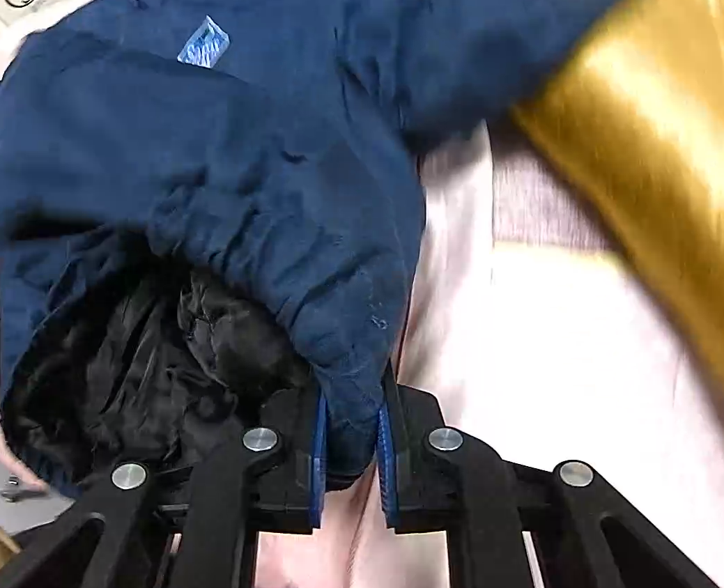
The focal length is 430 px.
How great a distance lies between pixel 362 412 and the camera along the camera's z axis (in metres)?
0.103

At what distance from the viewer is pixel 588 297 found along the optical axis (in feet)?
0.854

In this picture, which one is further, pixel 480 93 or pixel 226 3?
pixel 226 3

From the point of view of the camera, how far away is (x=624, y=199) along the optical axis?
22.0 cm

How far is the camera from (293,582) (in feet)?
0.865

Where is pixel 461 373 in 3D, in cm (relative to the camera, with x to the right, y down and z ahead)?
(6.3, 5.1, 26.4)

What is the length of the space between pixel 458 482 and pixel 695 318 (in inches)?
9.02

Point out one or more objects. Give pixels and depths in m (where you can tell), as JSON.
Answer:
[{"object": "golden-yellow furry fabric", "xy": [711, 226], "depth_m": 0.171}, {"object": "navy jacket", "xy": [210, 143]}]

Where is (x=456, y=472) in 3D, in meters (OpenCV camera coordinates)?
(0.018, 0.034, 0.075)

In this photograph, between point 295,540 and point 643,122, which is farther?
point 295,540

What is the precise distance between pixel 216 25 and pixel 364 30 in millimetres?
169

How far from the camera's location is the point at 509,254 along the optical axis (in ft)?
0.905

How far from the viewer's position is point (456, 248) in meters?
0.282

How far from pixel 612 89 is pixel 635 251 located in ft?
0.339

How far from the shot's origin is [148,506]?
0.064 meters

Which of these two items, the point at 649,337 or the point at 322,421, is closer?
the point at 322,421

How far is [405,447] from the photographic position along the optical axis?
0.085m

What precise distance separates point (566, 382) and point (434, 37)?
0.760 feet
